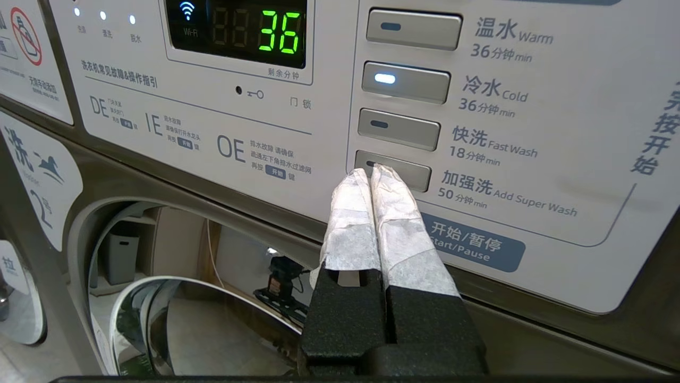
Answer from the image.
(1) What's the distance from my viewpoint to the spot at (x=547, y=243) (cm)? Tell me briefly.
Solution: Approximately 11.7 centimeters.
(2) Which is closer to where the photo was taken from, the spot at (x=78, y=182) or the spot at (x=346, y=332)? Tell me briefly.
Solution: It's the spot at (x=346, y=332).
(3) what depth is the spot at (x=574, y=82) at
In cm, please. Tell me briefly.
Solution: Its depth is about 11.1 centimeters.
